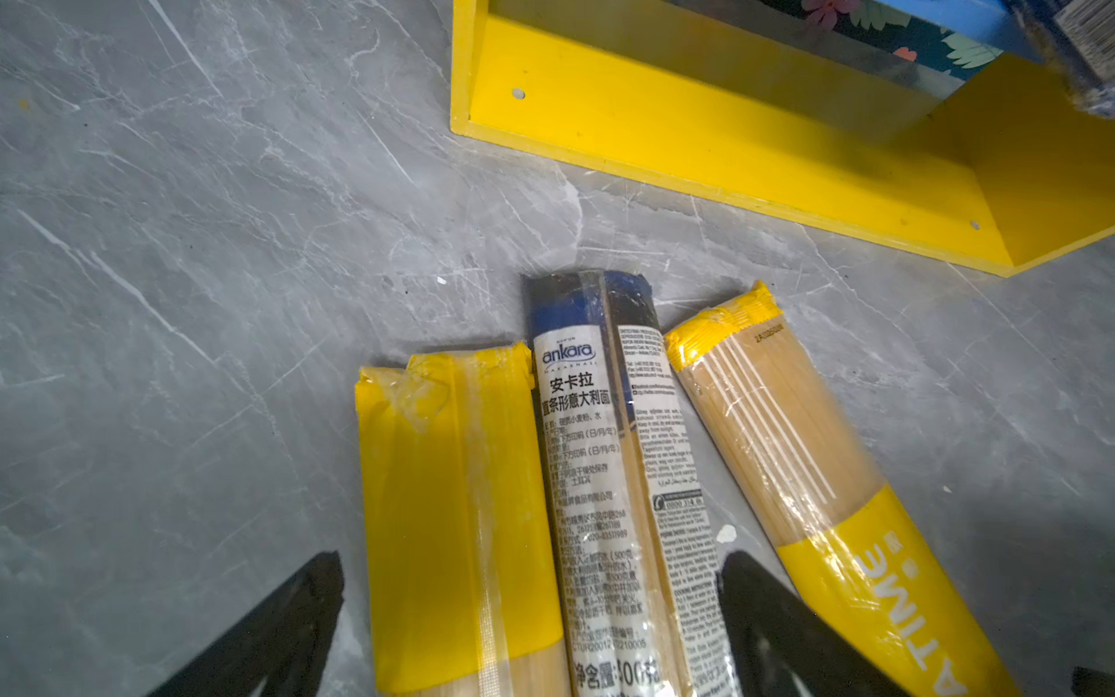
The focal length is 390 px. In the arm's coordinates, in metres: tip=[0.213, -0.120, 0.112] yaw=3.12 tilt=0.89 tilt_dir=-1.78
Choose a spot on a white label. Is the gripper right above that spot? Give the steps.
White label: pixel (659, 427)
Going straight down, the gripper lands at: (489, 559)
Error right in the image ≈ 0.080 m
Error up in the image ≈ 0.054 m
Image right, in the arm's axes = (cos(yaw), sin(yaw)) = (cos(3.12), sin(3.12)) = (-1.000, 0.022)
Image up, in the arm's axes = (-sin(yaw), cos(yaw)) = (-0.022, -1.000)
Move = error right · image right + error up · image up = 0.080 · (-1.000, 0.022) + 0.054 · (-0.022, -1.000) = (-0.081, -0.052) m
Target = tip + move = (0.213, -0.120) + (-0.081, -0.052) = (0.132, -0.172) m
Length of the move = √((-0.081)² + (-0.052)²) = 0.096 m
Lined up (within 0.02 m)? 0.096 ≥ 0.02, so no
